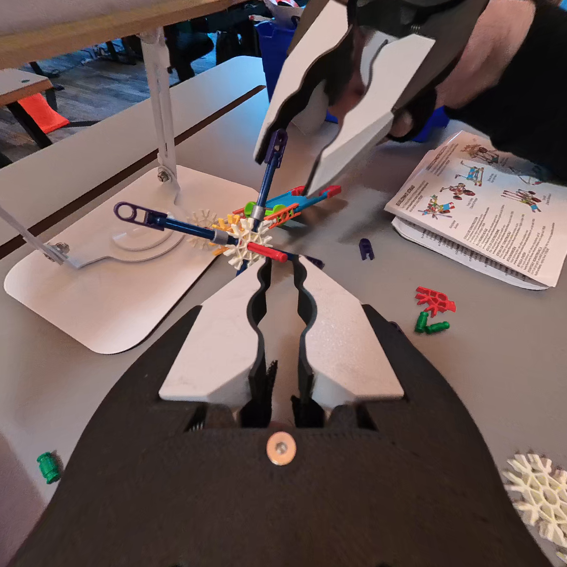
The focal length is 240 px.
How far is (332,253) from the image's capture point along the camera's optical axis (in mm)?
234

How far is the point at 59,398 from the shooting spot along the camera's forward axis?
0.166 meters

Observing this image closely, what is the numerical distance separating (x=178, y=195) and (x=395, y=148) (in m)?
0.303

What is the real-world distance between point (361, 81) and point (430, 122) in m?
0.207

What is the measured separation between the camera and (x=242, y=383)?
68 millimetres

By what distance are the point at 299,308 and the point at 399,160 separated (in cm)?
31.5

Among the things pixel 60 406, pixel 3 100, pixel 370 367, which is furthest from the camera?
pixel 3 100

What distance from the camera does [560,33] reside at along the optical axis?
174 millimetres

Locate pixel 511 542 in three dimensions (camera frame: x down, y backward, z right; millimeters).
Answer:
(44, -41, 39)

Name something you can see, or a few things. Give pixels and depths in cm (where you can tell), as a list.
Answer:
- toy model (248, 239): 15.9 cm
- red rod (267, 252)

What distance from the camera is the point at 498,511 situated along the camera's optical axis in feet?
0.145

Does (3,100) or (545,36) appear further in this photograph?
(3,100)

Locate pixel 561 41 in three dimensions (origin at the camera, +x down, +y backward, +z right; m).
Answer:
(-0.179, -0.175, 0.205)

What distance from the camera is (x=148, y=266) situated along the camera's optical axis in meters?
0.226

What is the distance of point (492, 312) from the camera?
0.641 feet

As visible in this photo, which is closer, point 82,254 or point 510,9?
point 510,9

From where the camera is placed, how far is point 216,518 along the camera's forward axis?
4.0cm

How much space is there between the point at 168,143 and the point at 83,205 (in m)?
0.140
